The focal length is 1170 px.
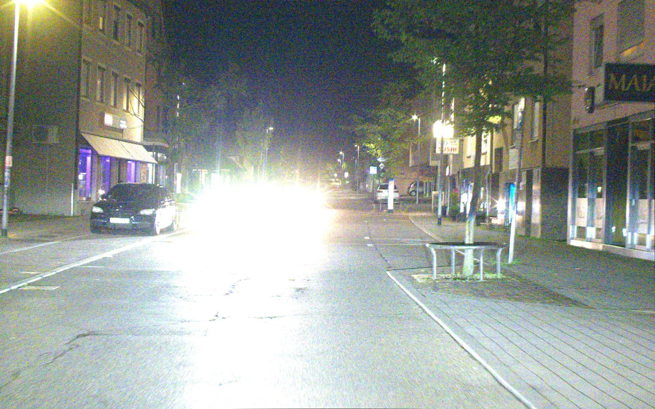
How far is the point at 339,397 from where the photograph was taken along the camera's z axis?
879cm

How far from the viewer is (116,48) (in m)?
47.7

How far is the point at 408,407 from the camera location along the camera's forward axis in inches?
333

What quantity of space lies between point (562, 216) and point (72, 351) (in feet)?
78.7

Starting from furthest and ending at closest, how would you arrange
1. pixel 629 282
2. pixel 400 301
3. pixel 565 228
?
pixel 565 228 > pixel 629 282 > pixel 400 301

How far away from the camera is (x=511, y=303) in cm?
1537

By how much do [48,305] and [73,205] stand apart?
29.7m

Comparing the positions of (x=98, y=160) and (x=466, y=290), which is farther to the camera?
(x=98, y=160)

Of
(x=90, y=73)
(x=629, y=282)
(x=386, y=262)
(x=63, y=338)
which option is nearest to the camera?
(x=63, y=338)

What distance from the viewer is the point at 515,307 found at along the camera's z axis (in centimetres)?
1495

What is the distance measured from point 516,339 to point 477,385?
8.62 feet

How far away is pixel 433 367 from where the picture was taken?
10296mm

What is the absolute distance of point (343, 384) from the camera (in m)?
9.29

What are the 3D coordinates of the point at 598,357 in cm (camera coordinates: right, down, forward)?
(246, 141, 1056)

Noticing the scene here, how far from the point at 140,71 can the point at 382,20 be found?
3443 centimetres

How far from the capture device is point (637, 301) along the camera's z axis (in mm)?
15516

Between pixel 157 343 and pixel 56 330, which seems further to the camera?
pixel 56 330

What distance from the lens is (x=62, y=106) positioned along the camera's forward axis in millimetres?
43966

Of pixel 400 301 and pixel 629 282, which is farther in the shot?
pixel 629 282

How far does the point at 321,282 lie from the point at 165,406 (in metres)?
10.7

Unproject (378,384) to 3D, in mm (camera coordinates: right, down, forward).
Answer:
(426, 1469, 9387)

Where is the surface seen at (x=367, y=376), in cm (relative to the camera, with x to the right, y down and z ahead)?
(35, 145, 970)

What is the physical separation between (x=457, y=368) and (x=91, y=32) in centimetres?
3604
